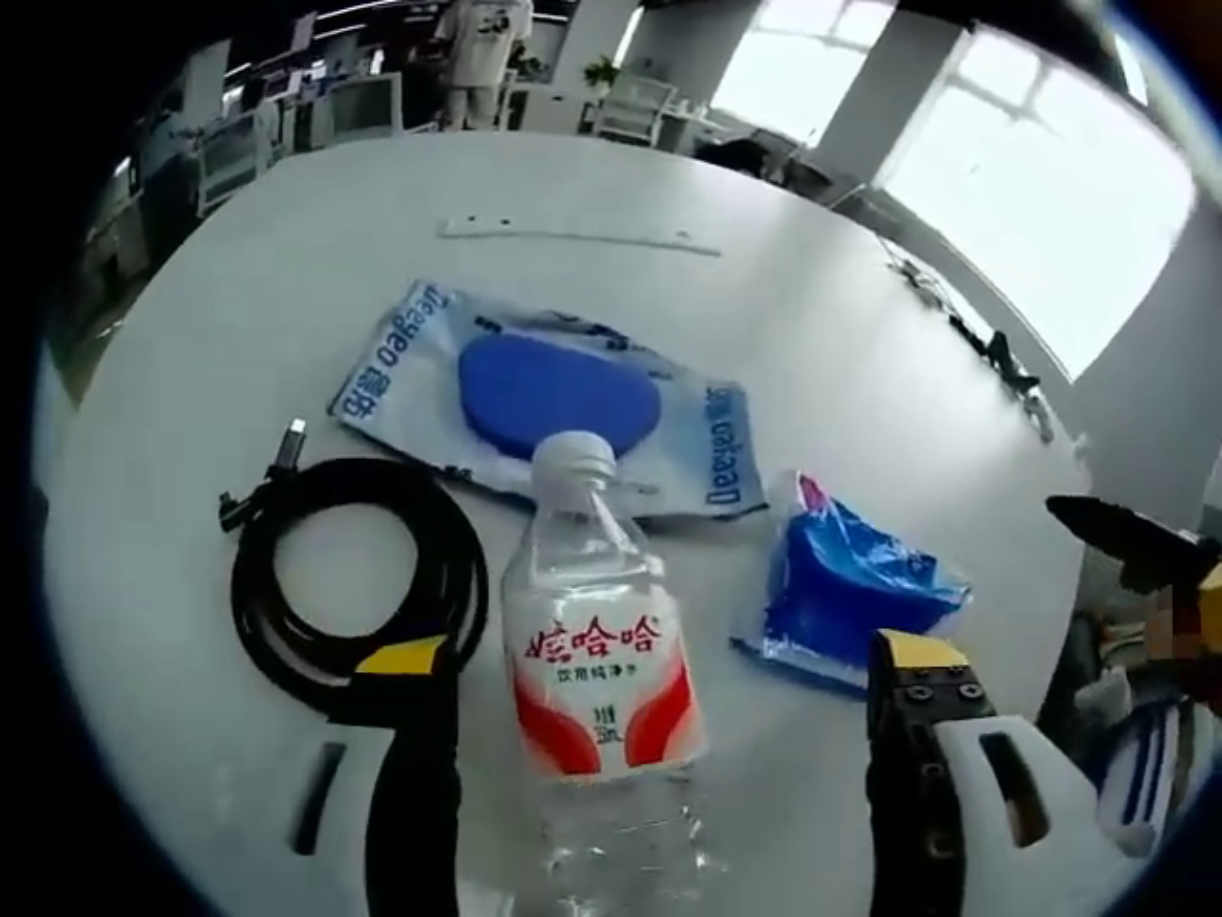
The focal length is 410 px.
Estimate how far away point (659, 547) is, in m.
0.180
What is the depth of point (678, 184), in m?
0.555
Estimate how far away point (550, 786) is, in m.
0.109
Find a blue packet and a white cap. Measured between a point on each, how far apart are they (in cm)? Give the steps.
Blue packet: at (846, 581), depth ≈ 16.8 cm
White cap: at (575, 449), depth ≈ 14.5 cm
Difference across the image ≈ 13.3 cm
Depth difference = 16.8 − 14.5 = 2.3 cm
Distance = √(difference across the image² + depth difference²) = √(13.3² + 2.3²) = 13.5 cm
